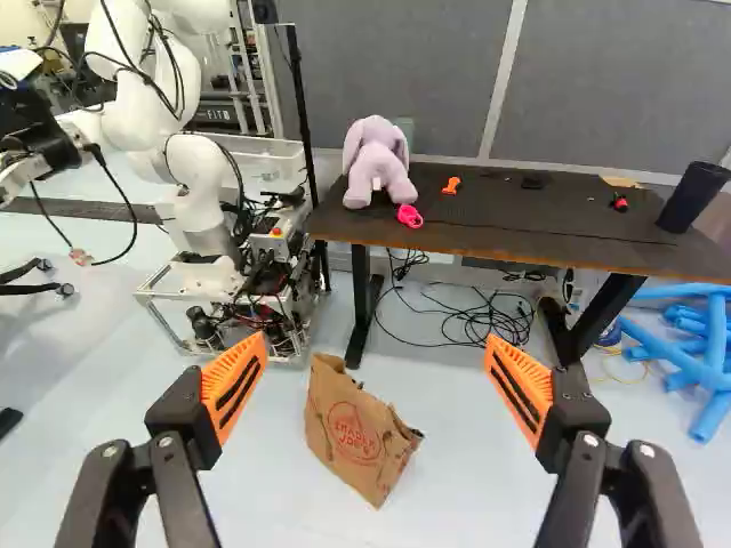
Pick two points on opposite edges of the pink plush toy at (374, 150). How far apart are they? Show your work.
True size ≈ 21.8 cm
Opposite edges: (371, 115), (379, 190)
Size in the image = √((379 - 371)² + (190 - 115)²) = 75 px
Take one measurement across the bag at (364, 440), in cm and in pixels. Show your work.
True size ≈ 34.5 cm
Opposite edges: (307, 387), (400, 474)
Size in the image = √((400 - 307)² + (474 - 387)²) = 127 px
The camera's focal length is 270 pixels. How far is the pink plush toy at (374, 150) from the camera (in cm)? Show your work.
Distance = focal length · true size / size in the image = 270 · 21.8 / 75 = 78.5 cm
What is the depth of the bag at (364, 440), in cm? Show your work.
Distance = focal length · true size / size in the image = 270 · 34.5 / 127 = 73.3 cm
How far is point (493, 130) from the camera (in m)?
1.06
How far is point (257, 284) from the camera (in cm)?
89.4
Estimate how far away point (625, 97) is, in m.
0.90
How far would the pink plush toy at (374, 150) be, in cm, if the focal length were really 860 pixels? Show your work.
Distance = focal length · true size / size in the image = 860 · 21.8 / 75 = 250.0 cm
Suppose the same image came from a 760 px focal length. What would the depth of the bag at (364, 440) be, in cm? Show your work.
Distance = focal length · true size / size in the image = 760 · 34.5 / 127 = 206.5 cm
